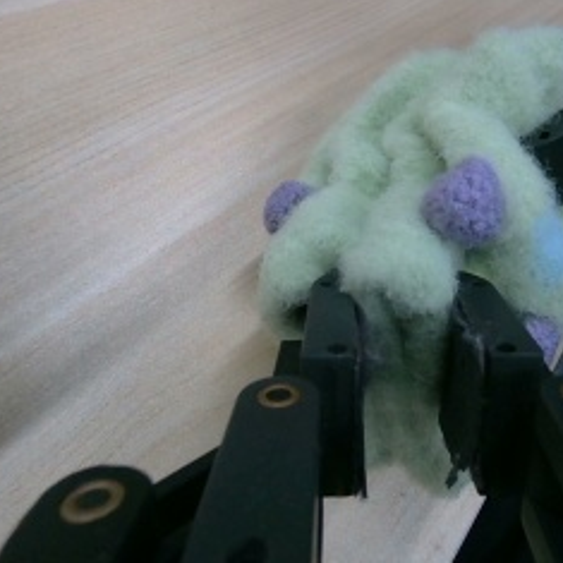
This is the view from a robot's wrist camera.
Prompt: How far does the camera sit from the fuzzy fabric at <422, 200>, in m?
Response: Its depth is about 0.092 metres.

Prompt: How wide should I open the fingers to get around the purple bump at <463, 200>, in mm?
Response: roughly 13 millimetres

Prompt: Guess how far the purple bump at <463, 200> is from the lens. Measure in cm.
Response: That's 8.7 centimetres.

